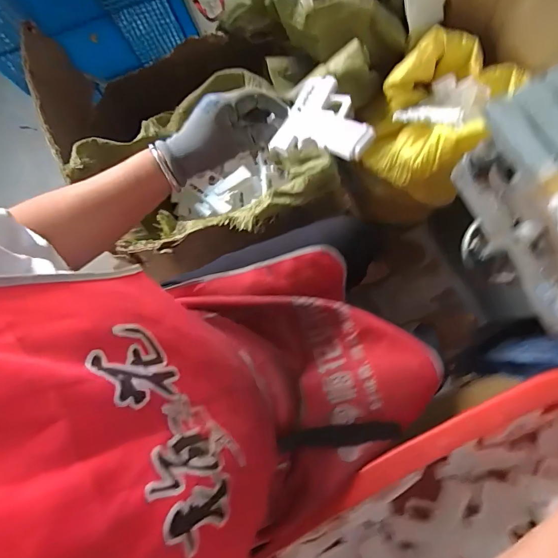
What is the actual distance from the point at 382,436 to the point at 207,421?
341 mm

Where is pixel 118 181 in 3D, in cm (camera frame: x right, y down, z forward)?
(-17.0, -10.6, 42.3)

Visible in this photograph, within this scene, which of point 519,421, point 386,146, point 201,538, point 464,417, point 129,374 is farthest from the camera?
point 386,146

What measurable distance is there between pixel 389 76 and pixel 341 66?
9.7 centimetres

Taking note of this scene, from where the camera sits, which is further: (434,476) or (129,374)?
(434,476)

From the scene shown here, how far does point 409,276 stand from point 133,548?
3.161 feet

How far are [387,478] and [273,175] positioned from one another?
22.48 inches

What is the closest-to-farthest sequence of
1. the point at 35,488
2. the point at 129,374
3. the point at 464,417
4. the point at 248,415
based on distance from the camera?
the point at 35,488 → the point at 129,374 → the point at 248,415 → the point at 464,417

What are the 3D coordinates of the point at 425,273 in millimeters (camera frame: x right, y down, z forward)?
(413, -15, 1023)

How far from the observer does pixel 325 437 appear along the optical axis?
52.1 centimetres

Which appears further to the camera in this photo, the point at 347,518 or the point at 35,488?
the point at 347,518

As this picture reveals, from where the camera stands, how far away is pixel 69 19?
2.918 ft

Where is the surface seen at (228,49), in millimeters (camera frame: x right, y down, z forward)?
(-121, -572, 930)

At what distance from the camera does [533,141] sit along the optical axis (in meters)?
0.307

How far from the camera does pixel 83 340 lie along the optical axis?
25.4cm

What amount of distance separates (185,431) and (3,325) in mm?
126

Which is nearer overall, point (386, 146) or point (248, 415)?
point (248, 415)

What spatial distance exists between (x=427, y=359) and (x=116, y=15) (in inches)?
41.81

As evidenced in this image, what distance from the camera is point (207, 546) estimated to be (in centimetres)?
24.0

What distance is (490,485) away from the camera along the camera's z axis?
61.9cm

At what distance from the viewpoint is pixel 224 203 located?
77.9 centimetres

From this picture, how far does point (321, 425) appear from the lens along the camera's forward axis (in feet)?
1.763

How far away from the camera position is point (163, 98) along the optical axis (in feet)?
3.352
